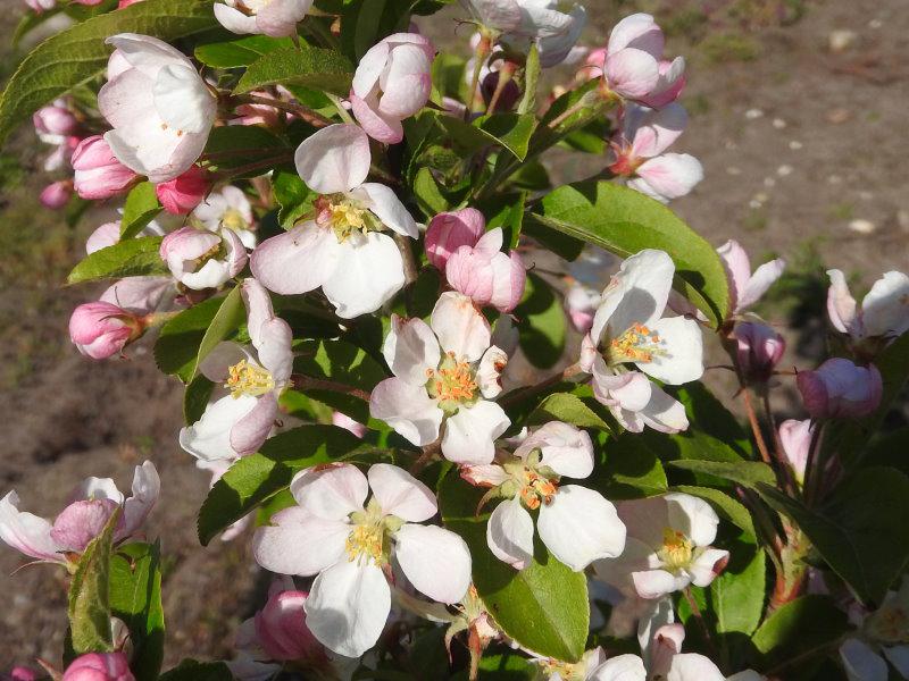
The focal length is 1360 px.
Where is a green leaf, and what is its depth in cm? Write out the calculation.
Pixel: (640, 233)
Opposite edges: (556, 190), (726, 285)
Apparent span = √((726 - 556)² + (285 - 190)²) = 195 px
Physical span ≈ 3.9 cm
Distance = focal length · physical span / apparent span = 1360 · 3.9 / 195 = 27.2 cm
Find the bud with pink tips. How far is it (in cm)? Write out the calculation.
Pixel: (392, 84)
Opposite edges: (370, 136), (414, 33)
Apparent span = √((414 - 370)² + (136 - 33)²) = 112 px
Physical span ≈ 1.9 cm
Distance = focal length · physical span / apparent span = 1360 · 1.9 / 112 = 23.1 cm
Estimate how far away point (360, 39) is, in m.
0.253
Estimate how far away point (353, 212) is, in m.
0.254
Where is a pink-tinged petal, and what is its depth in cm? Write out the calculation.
Pixel: (349, 607)
Opposite edges: (335, 652), (361, 563)
Apparent span = √((361 - 335)² + (652 - 563)²) = 93 px
Physical span ≈ 1.7 cm
Distance = focal length · physical span / apparent span = 1360 · 1.7 / 93 = 24.9 cm
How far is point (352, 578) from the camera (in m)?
0.259
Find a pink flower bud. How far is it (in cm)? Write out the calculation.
Pixel: (840, 389)
Opposite edges: (799, 391), (883, 387)
Apparent span = √((883 - 799)² + (391 - 387)²) = 84 px
Physical span ≈ 1.8 cm
Distance = focal length · physical span / apparent span = 1360 · 1.8 / 84 = 29.1 cm
